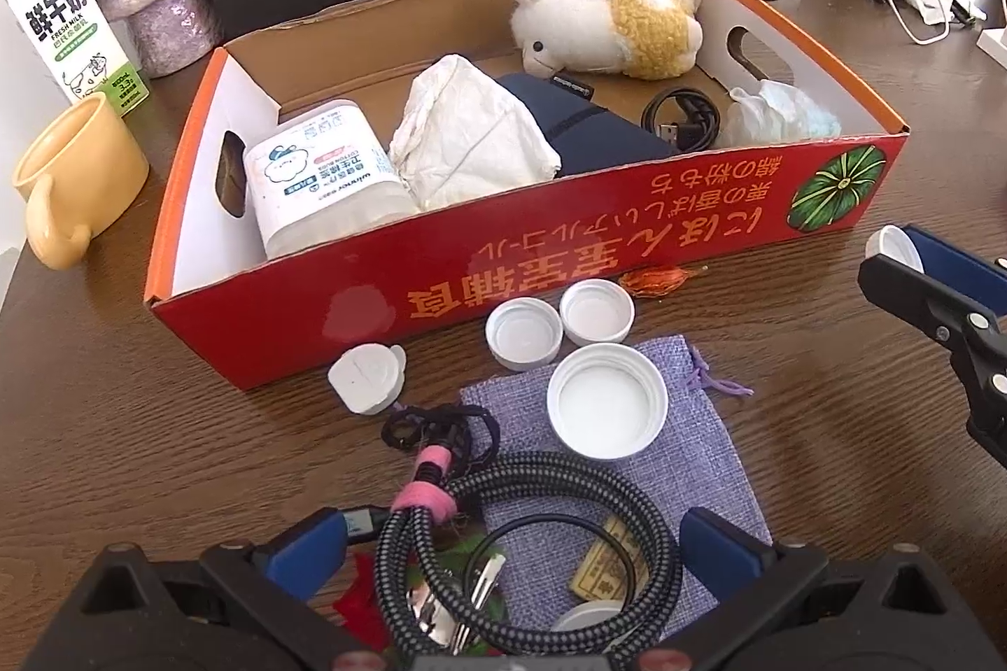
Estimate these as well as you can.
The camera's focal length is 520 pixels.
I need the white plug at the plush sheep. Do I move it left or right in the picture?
right
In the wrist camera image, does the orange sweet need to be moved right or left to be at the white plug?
left
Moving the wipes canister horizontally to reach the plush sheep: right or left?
right
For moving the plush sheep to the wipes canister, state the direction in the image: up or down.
down
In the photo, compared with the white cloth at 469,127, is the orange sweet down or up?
down
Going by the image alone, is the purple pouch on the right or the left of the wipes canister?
right
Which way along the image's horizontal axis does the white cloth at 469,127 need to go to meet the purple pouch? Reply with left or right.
right
